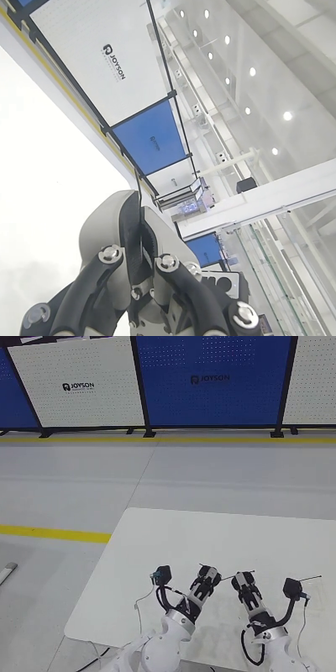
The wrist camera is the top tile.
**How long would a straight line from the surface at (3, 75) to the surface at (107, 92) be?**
2.23 metres

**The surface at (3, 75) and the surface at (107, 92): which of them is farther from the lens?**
the surface at (107, 92)

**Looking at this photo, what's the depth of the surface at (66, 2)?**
1.83 metres

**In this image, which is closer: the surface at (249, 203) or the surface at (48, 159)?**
the surface at (48, 159)

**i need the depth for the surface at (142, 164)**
3.33 metres

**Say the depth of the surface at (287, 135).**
4.60 metres

